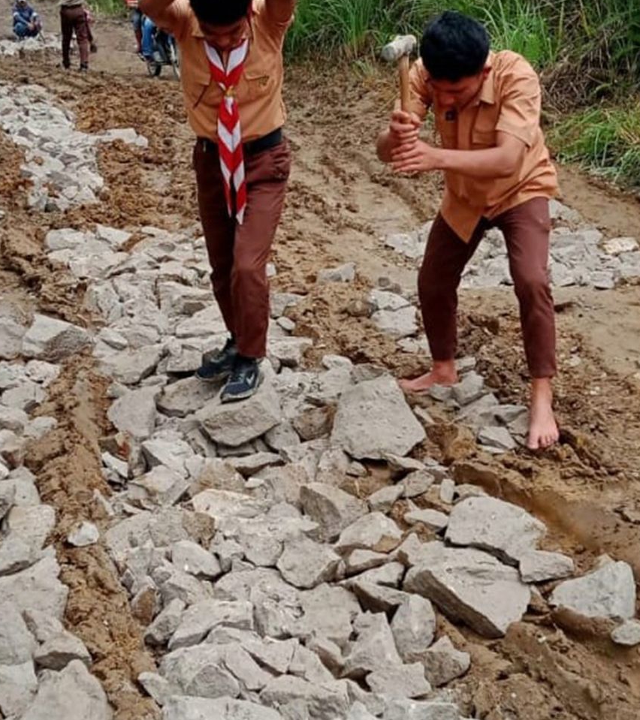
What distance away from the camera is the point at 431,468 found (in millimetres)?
3817

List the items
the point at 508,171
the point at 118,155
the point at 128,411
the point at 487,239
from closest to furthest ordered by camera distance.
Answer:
the point at 508,171
the point at 128,411
the point at 487,239
the point at 118,155

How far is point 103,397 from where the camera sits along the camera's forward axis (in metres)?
4.48

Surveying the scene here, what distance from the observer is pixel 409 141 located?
3521 mm

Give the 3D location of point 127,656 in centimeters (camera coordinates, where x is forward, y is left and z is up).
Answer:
(291, 53, -82)

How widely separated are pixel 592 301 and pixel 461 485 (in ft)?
6.51

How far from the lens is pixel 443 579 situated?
122 inches

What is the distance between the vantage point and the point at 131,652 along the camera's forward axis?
294 centimetres

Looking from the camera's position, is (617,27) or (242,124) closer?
(242,124)

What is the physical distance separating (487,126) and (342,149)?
495 centimetres

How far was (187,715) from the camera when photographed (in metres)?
2.65

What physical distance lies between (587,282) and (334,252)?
1549mm

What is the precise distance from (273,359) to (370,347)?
0.46 metres

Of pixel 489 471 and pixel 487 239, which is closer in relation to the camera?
pixel 489 471

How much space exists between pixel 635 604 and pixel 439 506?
0.75m

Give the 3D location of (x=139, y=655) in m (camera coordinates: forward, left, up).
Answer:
(2.93, 0.50, -0.82)

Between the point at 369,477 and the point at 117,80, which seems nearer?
the point at 369,477

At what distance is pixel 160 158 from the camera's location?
8.28 metres

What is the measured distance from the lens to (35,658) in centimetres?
287

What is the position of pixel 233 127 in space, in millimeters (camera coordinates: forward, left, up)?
(3886, 323, 866)

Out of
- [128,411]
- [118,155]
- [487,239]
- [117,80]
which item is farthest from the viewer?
[117,80]

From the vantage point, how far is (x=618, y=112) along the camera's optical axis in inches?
315

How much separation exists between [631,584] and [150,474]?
5.68 ft
